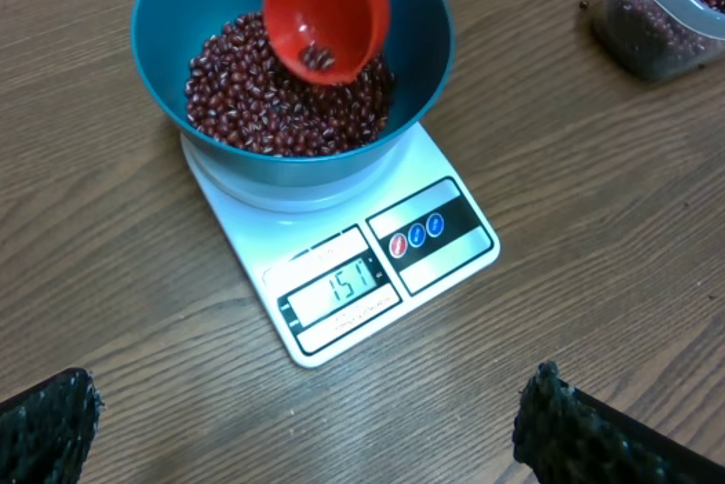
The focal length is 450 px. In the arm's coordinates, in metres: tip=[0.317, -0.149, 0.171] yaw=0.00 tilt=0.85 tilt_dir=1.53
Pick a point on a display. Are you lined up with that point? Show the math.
Display: pixel (349, 281)
Spot straight below the gripper: (296, 413)
Gap right in the picture: about 0.029 m
Gap up in the picture: about 0.073 m
Picture right, in the arm's axes = (cos(yaw), sin(yaw)) = (cos(0.00), sin(0.00)) = (1.000, 0.000)
Picture up, in the arm's axes = (-sin(yaw), cos(yaw)) = (0.000, 1.000)
Move = gap right * picture right + gap up * picture up = 0.029 * (1.000, 0.000) + 0.073 * (0.000, 1.000) = (0.029, 0.073) m
New position = tip + move = (0.317, -0.149) + (0.029, 0.073) = (0.346, -0.076) m
Length of the move = sqrt(0.029^2 + 0.073^2) = 0.079 m
Lined up (within 0.02 m)? 0.079 >= 0.02, so no
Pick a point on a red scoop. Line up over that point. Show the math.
Red scoop: pixel (334, 17)
Spot straight below the gripper: (296, 413)
Gap right in the picture: about 0.012 m
Gap up in the picture: about 0.183 m
Picture right, in the arm's axes = (cos(yaw), sin(yaw)) = (cos(0.00), sin(0.00)) = (1.000, 0.000)
Picture up, in the arm's axes = (-sin(yaw), cos(yaw)) = (0.000, 1.000)
Move = gap right * picture right + gap up * picture up = 0.012 * (1.000, 0.000) + 0.183 * (0.000, 1.000) = (0.012, 0.183) m
New position = tip + move = (0.317, -0.149) + (0.012, 0.183) = (0.329, 0.034) m
Length of the move = sqrt(0.012^2 + 0.183^2) = 0.183 m
Lined up before moving (within 0.02 m)? 0.183 >= 0.02, so no
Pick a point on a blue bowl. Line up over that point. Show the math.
Blue bowl: pixel (181, 15)
Spot straight below the gripper: (296, 413)
Gap right in the picture: about -0.074 m
Gap up in the picture: about 0.211 m
Picture right, in the arm's axes = (cos(yaw), sin(yaw)) = (cos(0.00), sin(0.00)) = (1.000, 0.000)
Picture up, in the arm's axes = (-sin(yaw), cos(yaw)) = (0.000, 1.000)
Move = gap right * picture right + gap up * picture up = -0.074 * (1.000, 0.000) + 0.211 * (0.000, 1.000) = (-0.074, 0.211) m
New position = tip + move = (0.317, -0.149) + (-0.074, 0.211) = (0.243, 0.062) m
Length of the move = sqrt((-0.074)^2 + 0.211^2) = 0.224 m
Lined up before moving (within 0.02 m)? 0.224 >= 0.02, so no
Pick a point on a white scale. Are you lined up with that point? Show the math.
White scale: pixel (356, 244)
Spot straight below the gripper: (296, 413)
Gap right in the picture: about 0.034 m
Gap up in the picture: about 0.096 m
Picture right, in the arm's axes = (cos(yaw), sin(yaw)) = (cos(0.00), sin(0.00)) = (1.000, 0.000)
Picture up, in the arm's axes = (-sin(yaw), cos(yaw)) = (0.000, 1.000)
Move = gap right * picture right + gap up * picture up = 0.034 * (1.000, 0.000) + 0.096 * (0.000, 1.000) = (0.034, 0.096) m
New position = tip + move = (0.317, -0.149) + (0.034, 0.096) = (0.351, -0.053) m
Length of the move = sqrt(0.034^2 + 0.096^2) = 0.102 m
Lined up (within 0.02 m)? 0.102 >= 0.02, so no
